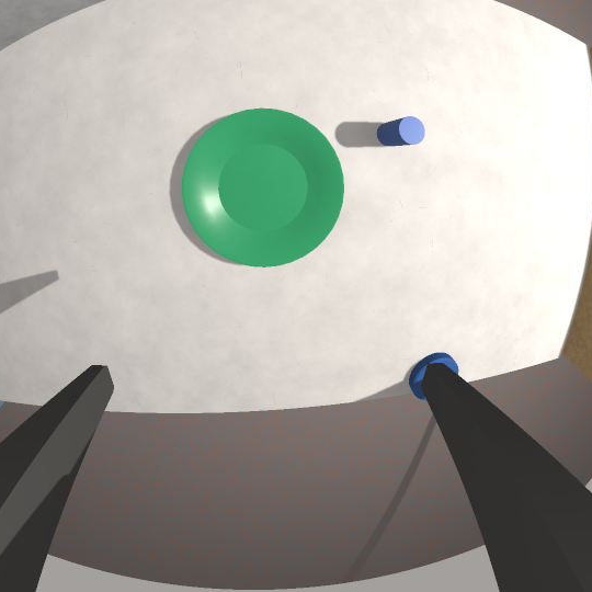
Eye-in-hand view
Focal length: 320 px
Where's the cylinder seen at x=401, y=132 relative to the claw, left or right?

The cylinder seen at x=401, y=132? right.

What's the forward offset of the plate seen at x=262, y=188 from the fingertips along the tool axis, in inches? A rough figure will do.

Roughly 13 inches.

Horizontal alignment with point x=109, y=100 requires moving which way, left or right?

That's left.

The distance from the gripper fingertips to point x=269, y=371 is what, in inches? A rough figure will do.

16 inches, roughly.

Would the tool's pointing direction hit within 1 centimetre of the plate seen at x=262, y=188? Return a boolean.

False

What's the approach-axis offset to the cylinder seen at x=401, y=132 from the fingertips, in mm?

254 millimetres ahead.

